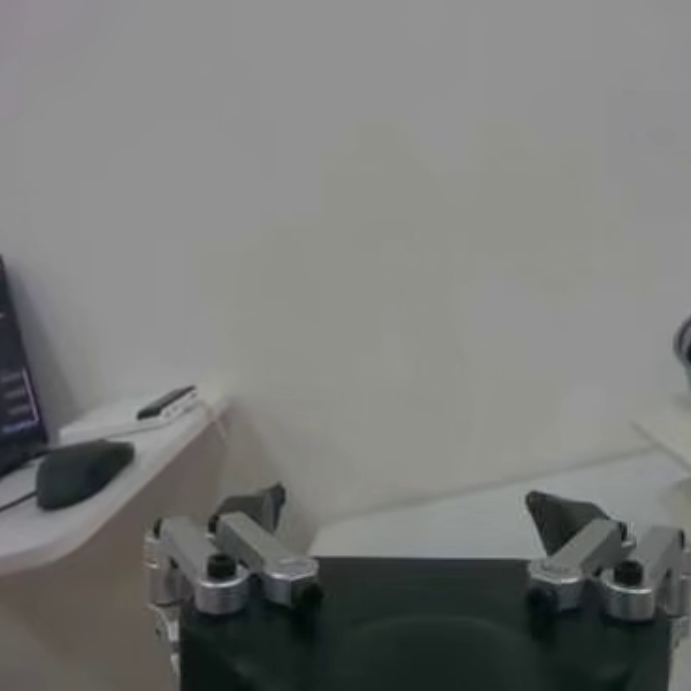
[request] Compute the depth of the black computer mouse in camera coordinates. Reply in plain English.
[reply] Estimated at 54.1 centimeters.
